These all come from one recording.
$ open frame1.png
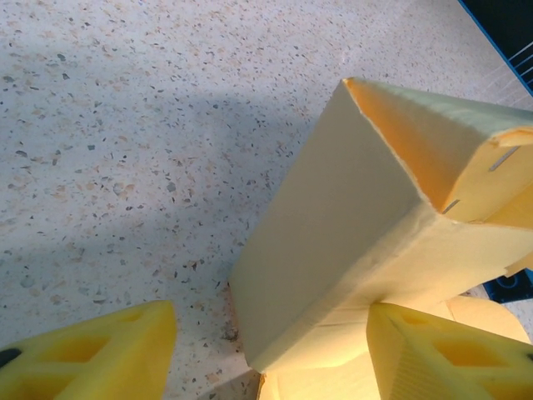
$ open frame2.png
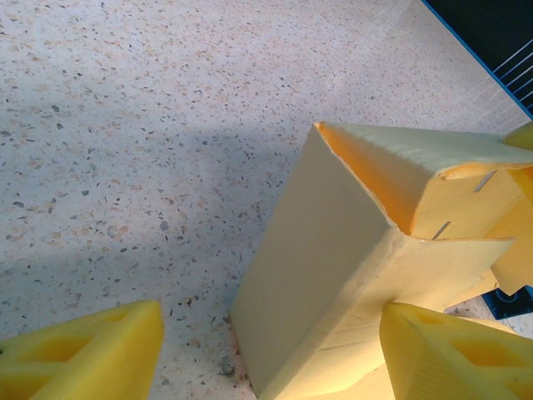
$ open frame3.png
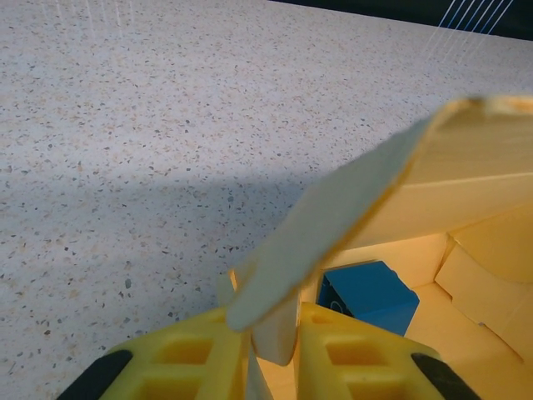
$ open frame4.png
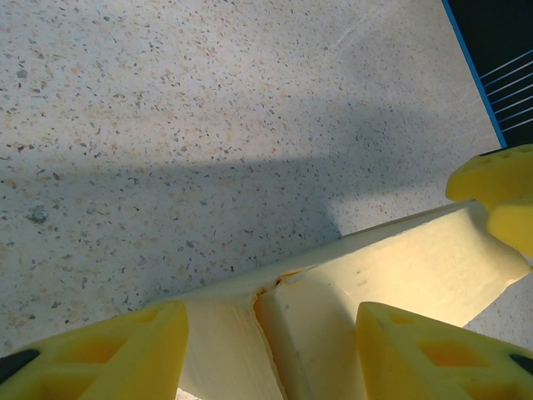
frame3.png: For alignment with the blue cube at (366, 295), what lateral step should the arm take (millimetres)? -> 48 right
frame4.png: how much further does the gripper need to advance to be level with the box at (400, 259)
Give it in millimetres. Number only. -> 27
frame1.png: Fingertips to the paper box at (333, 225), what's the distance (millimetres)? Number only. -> 34
